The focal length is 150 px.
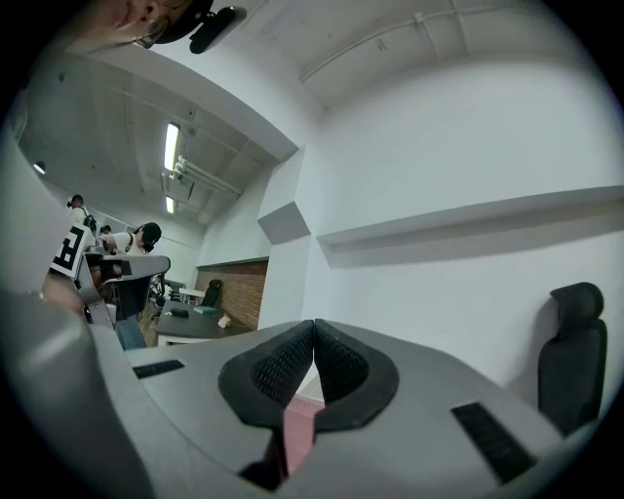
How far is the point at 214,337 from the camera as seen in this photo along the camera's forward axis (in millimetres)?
868

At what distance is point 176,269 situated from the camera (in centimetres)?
426.4

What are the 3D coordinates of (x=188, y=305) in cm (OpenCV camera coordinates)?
(-154.8, 71.6, 142.8)

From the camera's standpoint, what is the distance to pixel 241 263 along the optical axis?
6.237ft

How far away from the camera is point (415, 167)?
0.54 meters

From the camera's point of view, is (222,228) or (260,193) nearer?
(260,193)

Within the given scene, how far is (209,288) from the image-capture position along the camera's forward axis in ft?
7.27

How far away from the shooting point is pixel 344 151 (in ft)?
2.94

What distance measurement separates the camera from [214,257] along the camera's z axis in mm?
2669

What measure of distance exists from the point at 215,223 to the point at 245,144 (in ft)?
8.65

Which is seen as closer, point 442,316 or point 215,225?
point 442,316

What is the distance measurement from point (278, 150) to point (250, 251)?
3.274ft

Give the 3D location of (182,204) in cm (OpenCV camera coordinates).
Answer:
(-399.0, -133.7, 351.4)

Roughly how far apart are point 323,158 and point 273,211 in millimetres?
588

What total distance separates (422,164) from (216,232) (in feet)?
12.71

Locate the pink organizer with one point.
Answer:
(296, 429)

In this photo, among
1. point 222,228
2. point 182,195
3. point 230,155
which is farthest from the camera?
point 182,195

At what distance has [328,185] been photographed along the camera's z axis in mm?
894
